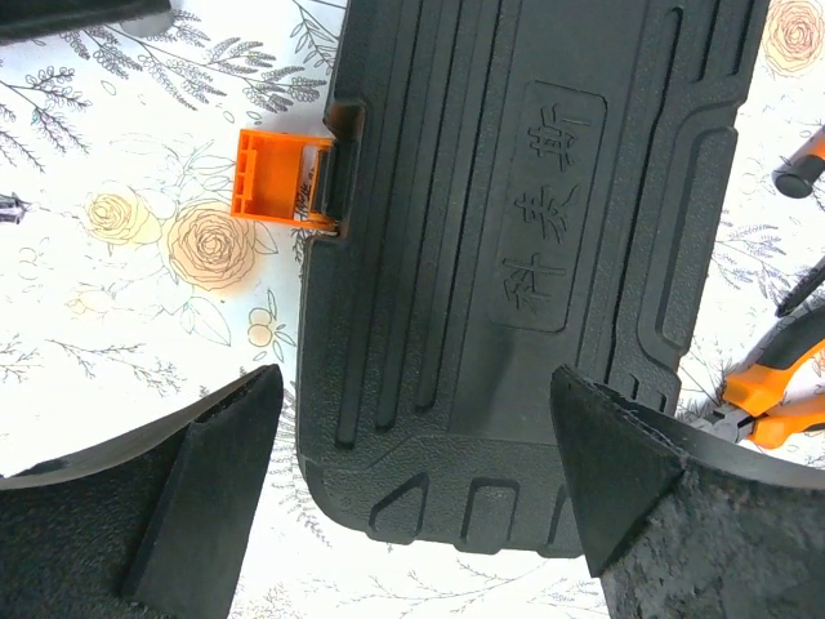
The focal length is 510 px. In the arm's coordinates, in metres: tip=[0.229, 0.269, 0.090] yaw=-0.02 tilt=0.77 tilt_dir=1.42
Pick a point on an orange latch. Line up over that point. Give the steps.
Orange latch: at (271, 157)
Going straight down, the gripper lands at: (409, 368)
Gap right in the image ≈ -0.052 m
Gap up in the image ≈ 0.077 m
Image right, in the arm's axes = (cos(yaw), sin(yaw)) = (cos(-0.02), sin(-0.02)) = (1.000, -0.020)
Image up, in the arm's axes = (-sin(yaw), cos(yaw)) = (0.020, 1.000)
Move = gap right * image right + gap up * image up = -0.052 * (1.000, -0.020) + 0.077 * (0.020, 1.000) = (-0.050, 0.078) m
Goal = tip + move = (0.229, 0.269) + (-0.050, 0.078) = (0.179, 0.347) m
Length of the move = sqrt((-0.050)^2 + 0.078^2) = 0.093 m
Lined up to begin with (within 0.02 m)? 0.093 >= 0.02, so no
